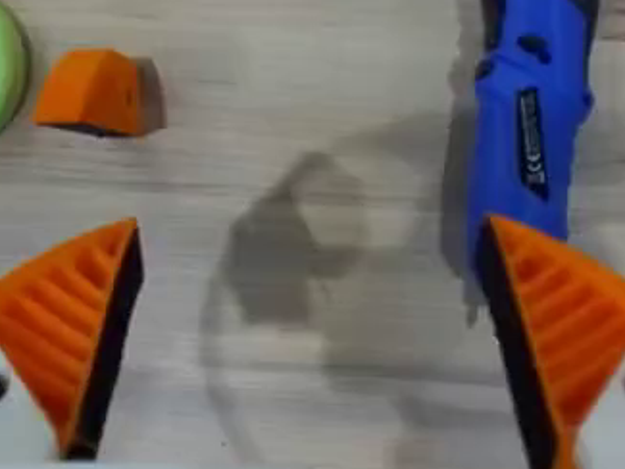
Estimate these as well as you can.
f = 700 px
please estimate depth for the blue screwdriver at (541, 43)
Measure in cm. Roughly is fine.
32 centimeters
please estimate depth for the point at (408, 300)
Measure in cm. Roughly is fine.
37 centimeters
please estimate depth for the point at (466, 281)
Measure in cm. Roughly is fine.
37 centimeters
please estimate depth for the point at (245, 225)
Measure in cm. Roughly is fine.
37 centimeters
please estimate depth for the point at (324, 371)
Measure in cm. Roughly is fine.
37 centimeters
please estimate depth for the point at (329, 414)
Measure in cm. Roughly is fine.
38 centimeters
